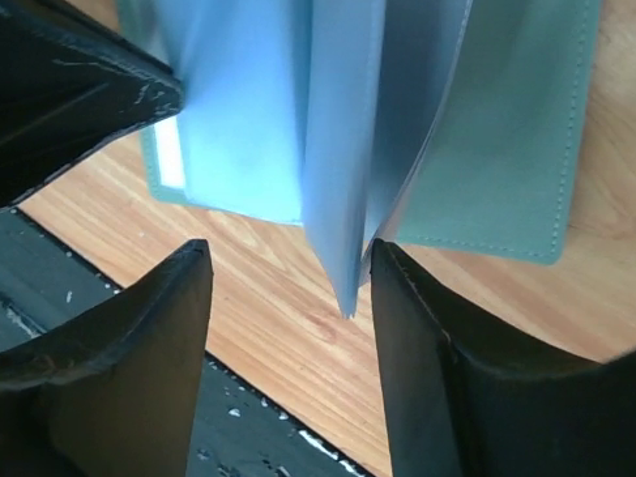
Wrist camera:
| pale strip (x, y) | (166, 156) |
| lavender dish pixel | no lavender dish in this image |
